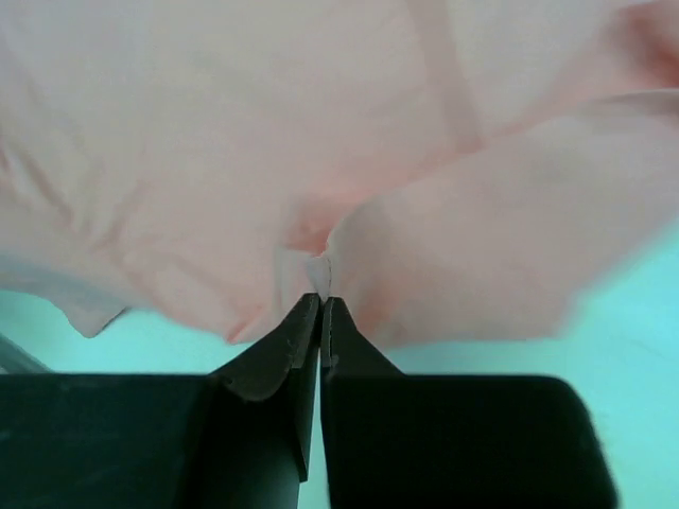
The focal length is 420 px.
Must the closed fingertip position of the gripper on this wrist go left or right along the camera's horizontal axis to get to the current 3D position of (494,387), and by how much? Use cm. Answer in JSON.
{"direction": "right", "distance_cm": 1.9}

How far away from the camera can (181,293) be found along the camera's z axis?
1.019 ft

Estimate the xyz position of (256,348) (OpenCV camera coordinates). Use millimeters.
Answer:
(-19, 20, 96)

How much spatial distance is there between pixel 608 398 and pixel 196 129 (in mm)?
329

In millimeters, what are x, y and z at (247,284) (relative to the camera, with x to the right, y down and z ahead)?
(-66, 17, 299)

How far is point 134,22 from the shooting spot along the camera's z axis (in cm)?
29.0

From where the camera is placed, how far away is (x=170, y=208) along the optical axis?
1.003 feet

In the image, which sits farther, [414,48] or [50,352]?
[50,352]

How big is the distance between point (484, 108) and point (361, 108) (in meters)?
0.075

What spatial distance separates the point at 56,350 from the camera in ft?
1.205

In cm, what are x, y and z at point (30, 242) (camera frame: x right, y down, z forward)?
(-24.8, -1.5, 32.9)

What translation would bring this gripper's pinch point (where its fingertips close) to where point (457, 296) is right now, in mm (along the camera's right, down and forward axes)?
(78, 5, 104)

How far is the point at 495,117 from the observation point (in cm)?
24.3

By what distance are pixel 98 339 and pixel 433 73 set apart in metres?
0.337

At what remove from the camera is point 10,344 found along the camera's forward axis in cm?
38.0

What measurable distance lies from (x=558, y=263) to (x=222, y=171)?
0.748 feet

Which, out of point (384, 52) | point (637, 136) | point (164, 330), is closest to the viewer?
point (637, 136)

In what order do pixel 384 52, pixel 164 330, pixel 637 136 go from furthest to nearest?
pixel 164 330
pixel 384 52
pixel 637 136

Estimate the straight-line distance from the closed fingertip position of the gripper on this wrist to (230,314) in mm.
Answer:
174

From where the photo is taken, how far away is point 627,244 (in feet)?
0.775

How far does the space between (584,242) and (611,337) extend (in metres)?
0.065

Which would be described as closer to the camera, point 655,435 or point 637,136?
point 637,136

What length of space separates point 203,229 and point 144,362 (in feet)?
0.434

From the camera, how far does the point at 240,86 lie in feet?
0.917

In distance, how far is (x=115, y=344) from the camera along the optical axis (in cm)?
35.0

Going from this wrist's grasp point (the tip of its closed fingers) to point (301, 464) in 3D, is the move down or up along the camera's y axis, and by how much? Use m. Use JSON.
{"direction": "down", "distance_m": 0.033}
